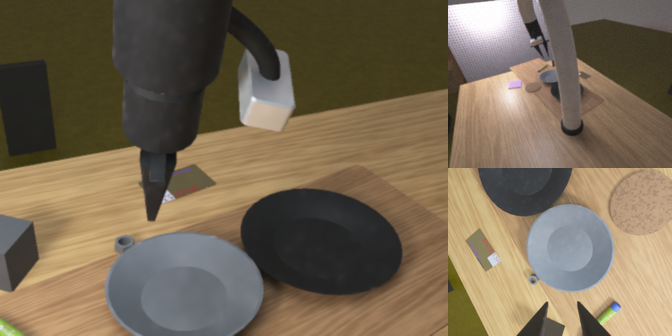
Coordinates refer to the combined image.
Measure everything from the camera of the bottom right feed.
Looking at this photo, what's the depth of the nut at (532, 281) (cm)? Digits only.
28.0

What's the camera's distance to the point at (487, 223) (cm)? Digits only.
28.8

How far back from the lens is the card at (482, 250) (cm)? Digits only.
30.5

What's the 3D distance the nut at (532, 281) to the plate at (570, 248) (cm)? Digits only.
10.7

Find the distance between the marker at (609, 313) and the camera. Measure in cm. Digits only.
24.1

